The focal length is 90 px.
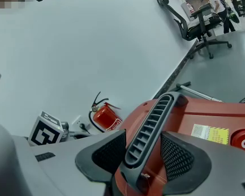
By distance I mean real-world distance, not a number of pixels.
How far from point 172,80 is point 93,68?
0.869 m

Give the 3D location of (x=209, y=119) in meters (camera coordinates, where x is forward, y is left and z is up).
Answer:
(0.077, -0.113, -0.033)

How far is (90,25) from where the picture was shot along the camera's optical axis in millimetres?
546

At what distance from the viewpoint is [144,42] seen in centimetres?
73.5

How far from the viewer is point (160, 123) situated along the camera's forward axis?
0.102m

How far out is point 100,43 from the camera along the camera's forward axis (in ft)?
1.962

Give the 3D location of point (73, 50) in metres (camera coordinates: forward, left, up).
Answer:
(0.537, 0.358, 0.318)

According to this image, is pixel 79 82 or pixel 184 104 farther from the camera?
pixel 79 82

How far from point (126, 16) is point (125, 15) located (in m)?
0.021

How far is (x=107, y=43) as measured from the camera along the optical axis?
0.615m

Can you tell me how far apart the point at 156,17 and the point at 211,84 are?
1066 mm

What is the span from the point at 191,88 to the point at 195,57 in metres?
0.794

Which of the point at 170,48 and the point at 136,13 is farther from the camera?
the point at 170,48

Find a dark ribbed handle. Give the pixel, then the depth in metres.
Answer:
(150, 132), 0.105 metres

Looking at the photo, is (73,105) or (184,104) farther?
(73,105)

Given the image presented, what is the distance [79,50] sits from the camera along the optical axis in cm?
55.3

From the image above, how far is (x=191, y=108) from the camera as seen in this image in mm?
106

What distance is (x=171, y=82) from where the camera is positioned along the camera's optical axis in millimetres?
899
